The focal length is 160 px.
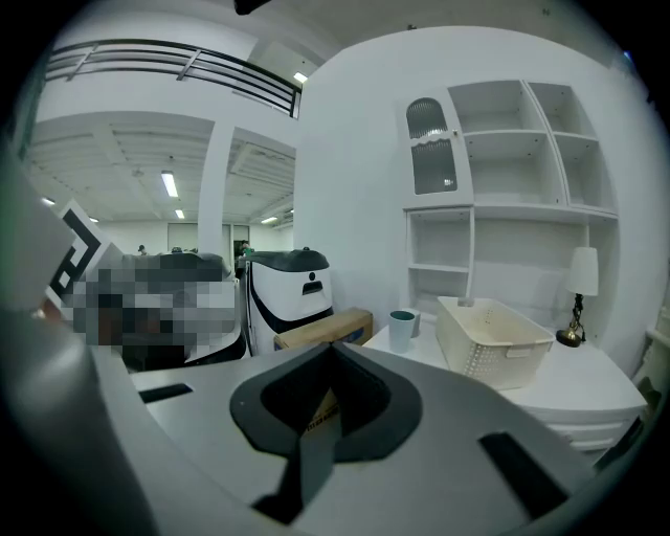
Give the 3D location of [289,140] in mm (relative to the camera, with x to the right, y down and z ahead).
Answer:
(-565, -1535, 1595)

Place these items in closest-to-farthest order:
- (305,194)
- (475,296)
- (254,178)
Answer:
(475,296) → (305,194) → (254,178)

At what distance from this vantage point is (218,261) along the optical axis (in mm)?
621

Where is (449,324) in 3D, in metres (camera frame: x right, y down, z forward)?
(0.330, 0.167, 0.387)

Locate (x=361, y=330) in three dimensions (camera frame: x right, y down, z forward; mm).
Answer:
(157, 387, 914)

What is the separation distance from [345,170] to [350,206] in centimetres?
33.3

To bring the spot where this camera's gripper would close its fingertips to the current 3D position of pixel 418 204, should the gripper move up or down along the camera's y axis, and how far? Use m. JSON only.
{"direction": "up", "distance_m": 0.319}

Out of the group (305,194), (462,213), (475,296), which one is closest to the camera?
(462,213)

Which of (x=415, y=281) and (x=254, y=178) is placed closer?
(x=415, y=281)

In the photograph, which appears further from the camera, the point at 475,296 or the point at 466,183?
the point at 475,296

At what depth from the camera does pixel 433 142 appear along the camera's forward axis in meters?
0.52

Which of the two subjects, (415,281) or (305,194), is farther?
(305,194)

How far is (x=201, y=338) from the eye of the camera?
493 millimetres

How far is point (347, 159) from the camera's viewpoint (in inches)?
46.50

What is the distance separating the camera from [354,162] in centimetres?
113.5

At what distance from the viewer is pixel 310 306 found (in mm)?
971

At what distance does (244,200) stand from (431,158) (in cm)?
461.7

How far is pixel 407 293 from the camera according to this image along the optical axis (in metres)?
0.71

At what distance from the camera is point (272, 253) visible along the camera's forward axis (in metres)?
0.93

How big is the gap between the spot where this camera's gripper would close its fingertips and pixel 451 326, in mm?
438

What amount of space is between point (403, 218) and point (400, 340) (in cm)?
52.5

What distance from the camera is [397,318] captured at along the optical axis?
48.6cm

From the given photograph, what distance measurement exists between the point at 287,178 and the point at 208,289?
3.04 m

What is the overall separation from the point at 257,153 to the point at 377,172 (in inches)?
81.90

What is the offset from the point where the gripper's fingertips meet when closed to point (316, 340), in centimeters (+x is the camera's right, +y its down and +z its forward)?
(-8.1, 29.0, 58.1)

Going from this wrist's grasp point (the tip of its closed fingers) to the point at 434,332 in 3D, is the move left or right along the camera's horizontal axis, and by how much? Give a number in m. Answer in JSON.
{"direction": "right", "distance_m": 0.401}

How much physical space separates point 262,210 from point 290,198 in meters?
1.55
